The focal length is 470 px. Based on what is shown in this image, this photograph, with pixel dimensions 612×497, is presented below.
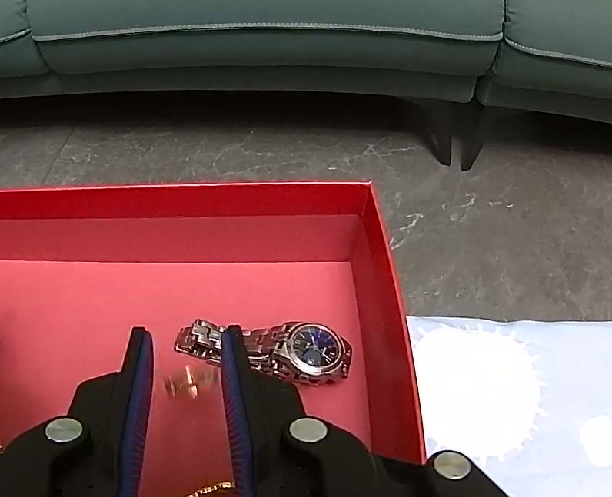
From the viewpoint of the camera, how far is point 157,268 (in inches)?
8.23

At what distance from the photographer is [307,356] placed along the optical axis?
0.565 ft

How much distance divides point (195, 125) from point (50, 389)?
2.649 feet

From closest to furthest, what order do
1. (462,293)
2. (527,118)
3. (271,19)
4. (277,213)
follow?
(277,213), (271,19), (462,293), (527,118)

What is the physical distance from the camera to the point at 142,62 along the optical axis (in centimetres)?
61.1

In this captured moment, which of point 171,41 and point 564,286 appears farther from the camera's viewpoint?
point 564,286

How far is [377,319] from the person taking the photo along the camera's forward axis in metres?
0.172

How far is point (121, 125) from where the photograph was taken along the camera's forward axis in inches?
35.35

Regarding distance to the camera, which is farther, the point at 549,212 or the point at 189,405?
the point at 549,212

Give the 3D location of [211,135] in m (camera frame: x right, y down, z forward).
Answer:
(-0.181, -0.220, 0.889)

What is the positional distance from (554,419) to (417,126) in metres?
0.839

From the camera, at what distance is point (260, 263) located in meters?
0.215

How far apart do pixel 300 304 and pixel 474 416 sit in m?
0.090

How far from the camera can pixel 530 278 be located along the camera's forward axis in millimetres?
727

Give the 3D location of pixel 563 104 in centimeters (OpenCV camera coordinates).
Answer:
(45.0, -22.4, 68.9)

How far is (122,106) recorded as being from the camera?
3.082ft

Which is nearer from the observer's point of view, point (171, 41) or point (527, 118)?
point (171, 41)

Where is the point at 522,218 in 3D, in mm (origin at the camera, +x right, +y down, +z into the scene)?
(402, -47, 804)

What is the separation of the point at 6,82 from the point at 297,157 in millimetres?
543

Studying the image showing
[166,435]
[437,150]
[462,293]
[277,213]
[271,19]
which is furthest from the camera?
[437,150]

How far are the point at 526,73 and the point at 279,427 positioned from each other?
711mm

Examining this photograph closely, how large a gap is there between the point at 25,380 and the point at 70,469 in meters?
0.126

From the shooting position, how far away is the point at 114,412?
8.4cm
